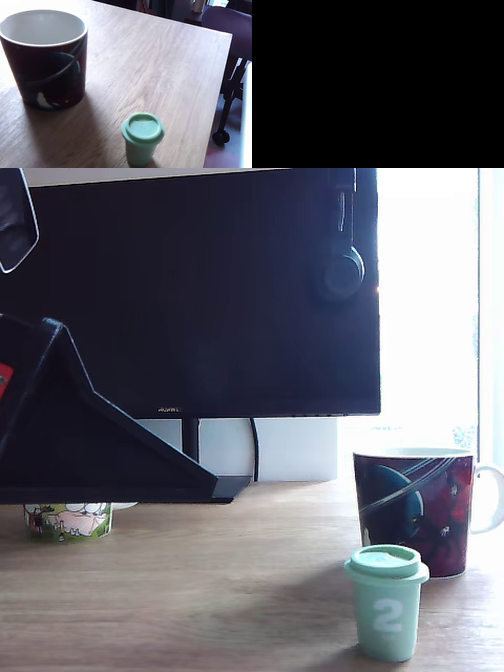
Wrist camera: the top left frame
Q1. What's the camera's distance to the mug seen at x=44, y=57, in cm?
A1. 22.7 cm

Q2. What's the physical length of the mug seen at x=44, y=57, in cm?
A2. 10.5 cm

